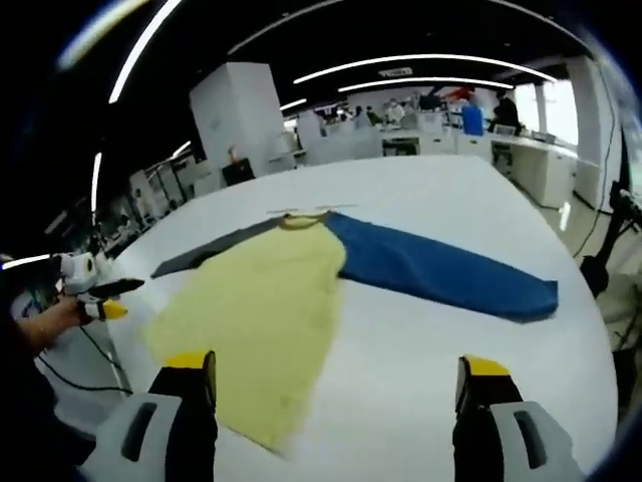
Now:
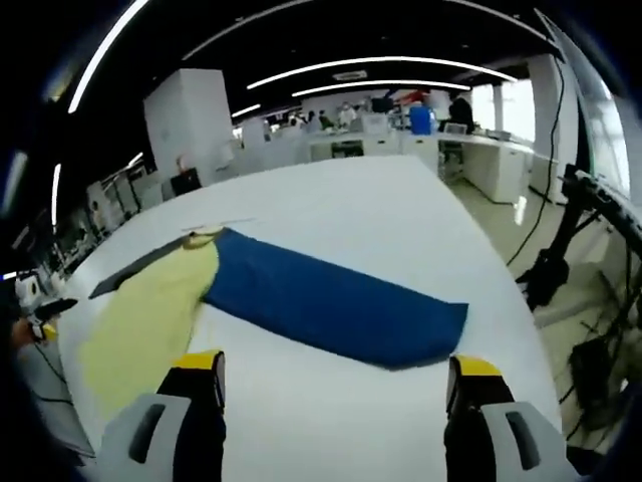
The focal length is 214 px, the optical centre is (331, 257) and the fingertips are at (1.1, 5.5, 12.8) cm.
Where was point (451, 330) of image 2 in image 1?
[549, 300]
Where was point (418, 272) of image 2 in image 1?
[510, 255]
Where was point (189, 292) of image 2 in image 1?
[314, 268]
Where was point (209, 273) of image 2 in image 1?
[335, 251]
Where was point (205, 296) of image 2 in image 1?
[342, 272]
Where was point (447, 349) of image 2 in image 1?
[549, 312]
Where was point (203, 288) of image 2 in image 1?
[336, 265]
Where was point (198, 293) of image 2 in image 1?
[330, 269]
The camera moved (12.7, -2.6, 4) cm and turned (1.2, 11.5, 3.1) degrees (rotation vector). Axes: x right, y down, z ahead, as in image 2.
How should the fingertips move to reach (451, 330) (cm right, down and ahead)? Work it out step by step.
In image 1: (549, 300)
Lens distortion: large, but it has little effect on this depth
Corrected for the turn = (549, 300) rotated by (-1.2, -11.5, -3.1) degrees = (478, 289)
Shift in y = 289 - 330 = -41 px
Pixels from centre = 289 - 257 = 32 px
Depth = (focal length · move down - pixels from centre · move ahead) / shift = (214 · (-2.6) - 32 · 4) / (-41) = (-556.4 - 128) / (-41) = -684.4 / (-41) = 16.7 cm
Right of the camera ≈ 11.0 cm
Down from the camera ≈ 6.7 cm
From the fingertips = (right, down, depth) - fingertips = (11.0, 6.7, 16.7) - (1.1, 5.5, 12.8) = (9.9, 1.2, 3.9) cm
Between the fingers? no
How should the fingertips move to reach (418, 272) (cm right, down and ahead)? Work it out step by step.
In image 1: (510, 255)
Lens distortion: too large to triangulate
Depth ≈ 24.8 cm
Right of the camera ≈ 10.7 cm
Down from the camera ≈ 1.9 cm
From the fingertips = (right, down, depth) - fingertips = (10.7, 1.9, 24.8) - (1.1, 5.5, 12.8) = (9.6, -3.6, 12.0) cm
Between the fingers? no
